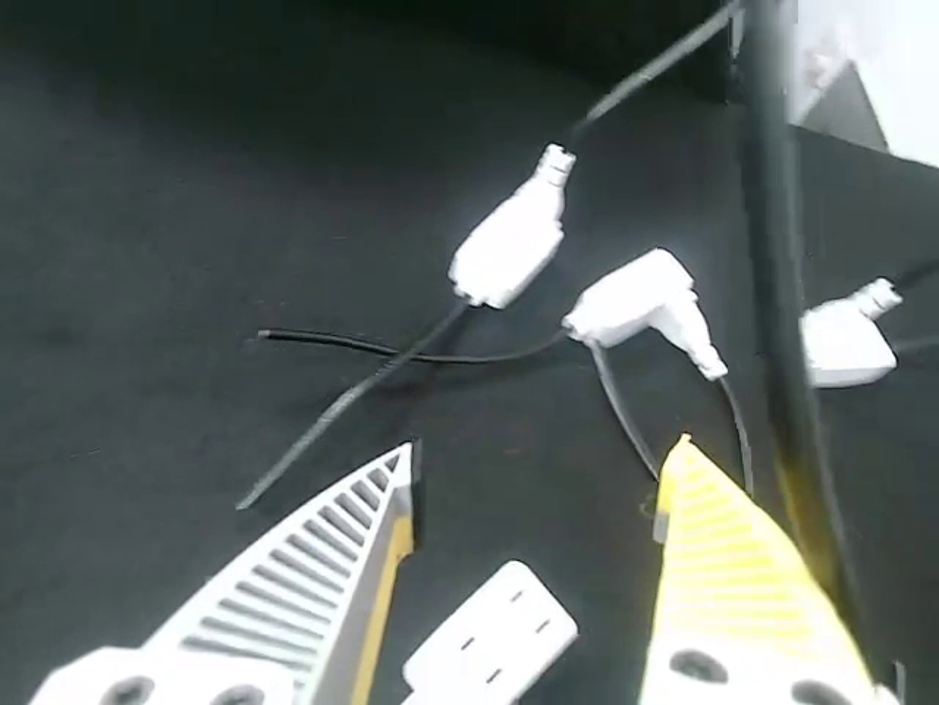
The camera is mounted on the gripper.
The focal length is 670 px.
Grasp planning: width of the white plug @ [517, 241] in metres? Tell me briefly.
The real-world width of the white plug @ [517, 241] is close to 0.033 meters.
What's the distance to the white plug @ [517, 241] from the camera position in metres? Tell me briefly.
In camera coordinates, the white plug @ [517, 241] has a depth of 0.293 meters.
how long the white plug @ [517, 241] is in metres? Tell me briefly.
The longest side of the white plug @ [517, 241] is approximately 0.067 meters.
